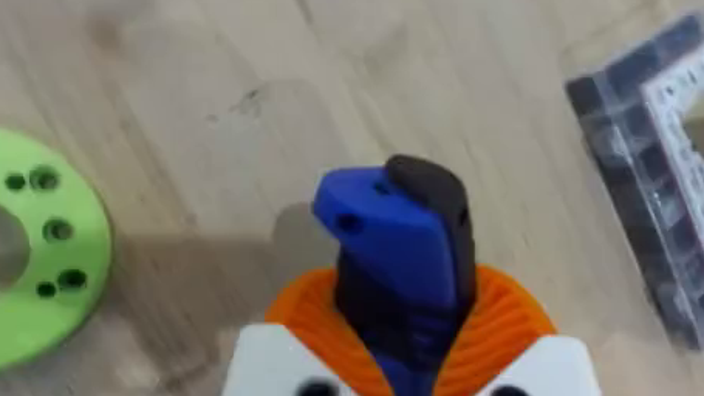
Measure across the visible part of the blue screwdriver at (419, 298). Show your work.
Actual size ≈ 4.1 cm
Edge pixels: (344, 316), (475, 286)
Apparent size = sqrt((475 - 344)^2 + (316 - 286)^2) = 134 px
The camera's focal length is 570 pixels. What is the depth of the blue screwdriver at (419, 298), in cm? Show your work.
Depth = focal length * actual size / apparent size = 570 * 4.1 / 134 = 17.4 cm
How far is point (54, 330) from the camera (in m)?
0.184
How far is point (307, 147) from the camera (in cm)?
26.4
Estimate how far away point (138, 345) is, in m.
0.235
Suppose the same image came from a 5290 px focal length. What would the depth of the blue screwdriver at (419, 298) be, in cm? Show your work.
Depth = focal length * actual size / apparent size = 5290 * 4.1 / 134 = 161.9 cm
